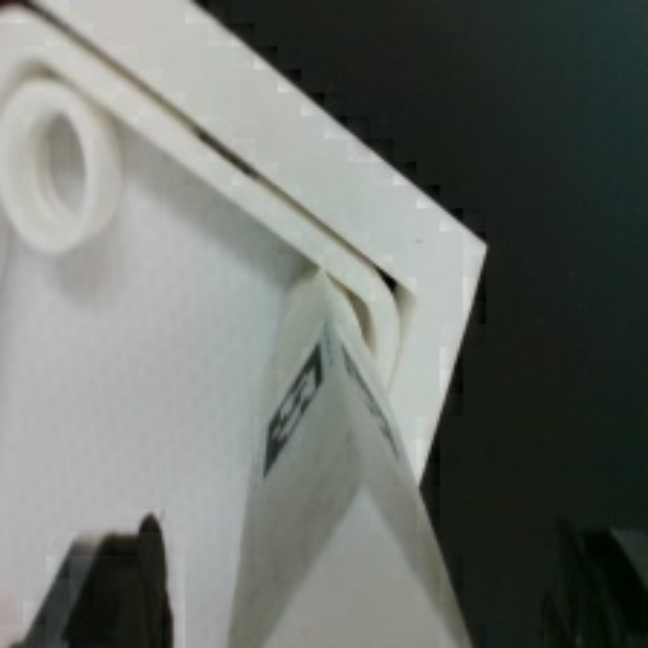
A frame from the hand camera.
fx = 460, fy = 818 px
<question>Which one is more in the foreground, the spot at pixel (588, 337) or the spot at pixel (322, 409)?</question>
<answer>the spot at pixel (322, 409)</answer>
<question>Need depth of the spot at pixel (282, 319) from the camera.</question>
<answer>18.8 cm</answer>
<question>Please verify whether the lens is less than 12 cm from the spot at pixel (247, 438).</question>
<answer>no</answer>
